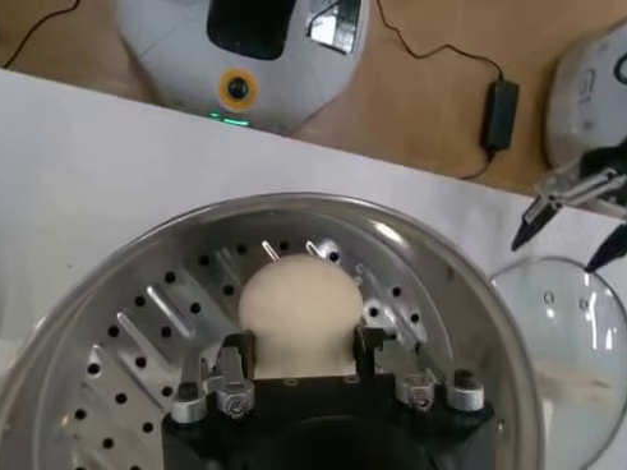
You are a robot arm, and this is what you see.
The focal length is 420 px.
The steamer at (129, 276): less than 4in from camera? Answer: no
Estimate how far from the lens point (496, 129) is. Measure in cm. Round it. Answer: about 132cm
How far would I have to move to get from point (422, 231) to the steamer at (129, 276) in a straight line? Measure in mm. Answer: about 163mm
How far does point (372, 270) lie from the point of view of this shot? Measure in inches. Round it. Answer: about 11in
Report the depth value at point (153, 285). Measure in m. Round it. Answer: about 0.24m
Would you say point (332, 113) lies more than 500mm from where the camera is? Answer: yes
